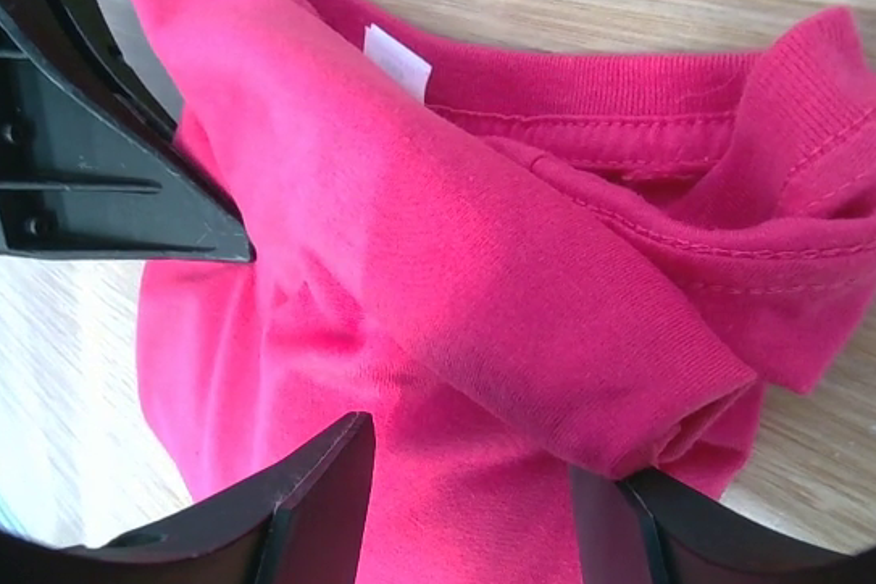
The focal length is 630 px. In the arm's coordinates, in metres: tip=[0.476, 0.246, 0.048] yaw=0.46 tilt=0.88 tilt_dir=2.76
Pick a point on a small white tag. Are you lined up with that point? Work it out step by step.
Small white tag: at (384, 50)
Going straight down, the gripper lands at: (466, 428)
Gap right in the image ≈ -0.041 m
Gap up in the image ≈ 0.090 m
Image right, in the arm's axes = (cos(yaw), sin(yaw)) = (cos(0.46), sin(0.46)) = (0.896, 0.444)
Image up, in the arm's axes = (-sin(yaw), cos(yaw)) = (-0.444, 0.896)
Move = gap right × image right + gap up × image up = -0.041 × (0.896, 0.444) + 0.090 × (-0.444, 0.896) = (-0.077, 0.062) m
Goal = tip + move = (0.476, 0.246) + (-0.077, 0.062) = (0.399, 0.308) m
Distance to move = √((-0.077)² + 0.062²) = 0.099 m
Lined up (within 0.02 m)? 0.099 ≥ 0.02, so no
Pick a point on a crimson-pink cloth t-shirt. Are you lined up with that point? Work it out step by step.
Crimson-pink cloth t-shirt: at (549, 265)
Going straight down, the gripper lands at: (466, 428)
Gap right in the image ≈ 0.031 m
Gap up in the image ≈ 0.043 m
Image right, in the arm's axes = (cos(yaw), sin(yaw)) = (cos(0.46), sin(0.46)) = (0.896, 0.444)
Image up, in the arm's axes = (-sin(yaw), cos(yaw)) = (-0.444, 0.896)
Move = gap right × image right + gap up × image up = 0.031 × (0.896, 0.444) + 0.043 × (-0.444, 0.896) = (0.009, 0.052) m
Goal = tip + move = (0.476, 0.246) + (0.009, 0.052) = (0.485, 0.298) m
Distance to move = √(0.009² + 0.052²) = 0.053 m
Lined up (within 0.02 m)? 0.053 ≥ 0.02, so no
